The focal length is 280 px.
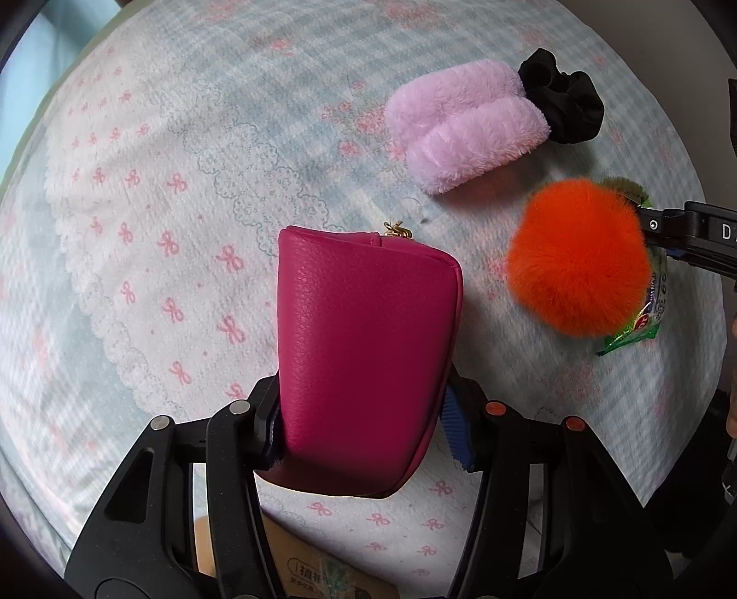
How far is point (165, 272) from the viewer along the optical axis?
0.465 ft

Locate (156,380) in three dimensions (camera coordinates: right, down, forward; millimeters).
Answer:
(-142, 65, 141)

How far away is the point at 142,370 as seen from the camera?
14.0 cm

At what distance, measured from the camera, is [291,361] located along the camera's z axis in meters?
0.08

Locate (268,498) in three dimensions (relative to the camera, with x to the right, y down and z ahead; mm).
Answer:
(-70, 149, 144)

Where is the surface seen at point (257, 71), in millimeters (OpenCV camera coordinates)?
(-77, -144, 143)

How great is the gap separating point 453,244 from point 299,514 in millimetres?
209

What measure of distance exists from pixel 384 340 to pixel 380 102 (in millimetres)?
144

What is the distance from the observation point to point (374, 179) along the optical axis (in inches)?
5.89

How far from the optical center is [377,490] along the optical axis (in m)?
0.08

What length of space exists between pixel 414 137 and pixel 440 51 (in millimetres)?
90

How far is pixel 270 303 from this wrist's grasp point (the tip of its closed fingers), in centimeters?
6.1

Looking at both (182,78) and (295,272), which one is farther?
(182,78)

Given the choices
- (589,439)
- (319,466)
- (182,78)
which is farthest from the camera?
(182,78)

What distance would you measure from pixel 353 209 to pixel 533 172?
0.12 m

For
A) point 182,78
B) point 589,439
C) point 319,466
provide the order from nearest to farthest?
point 589,439, point 319,466, point 182,78

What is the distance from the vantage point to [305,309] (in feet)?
0.26

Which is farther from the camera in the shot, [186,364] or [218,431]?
[186,364]

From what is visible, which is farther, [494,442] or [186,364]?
[186,364]

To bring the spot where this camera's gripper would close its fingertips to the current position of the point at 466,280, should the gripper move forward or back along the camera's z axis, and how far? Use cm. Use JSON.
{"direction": "forward", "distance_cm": 2.1}

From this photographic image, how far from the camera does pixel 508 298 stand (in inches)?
6.04

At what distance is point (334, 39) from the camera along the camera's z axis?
0.479 ft

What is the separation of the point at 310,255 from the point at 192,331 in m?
0.11

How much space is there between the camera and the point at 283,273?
0.09 meters

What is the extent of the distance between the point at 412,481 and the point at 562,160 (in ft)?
0.80

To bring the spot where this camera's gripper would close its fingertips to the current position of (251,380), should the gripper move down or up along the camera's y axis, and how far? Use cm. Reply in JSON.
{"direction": "down", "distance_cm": 2.2}

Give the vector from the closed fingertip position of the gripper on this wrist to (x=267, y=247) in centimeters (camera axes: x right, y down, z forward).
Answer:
(-5.5, -5.4, 1.6)
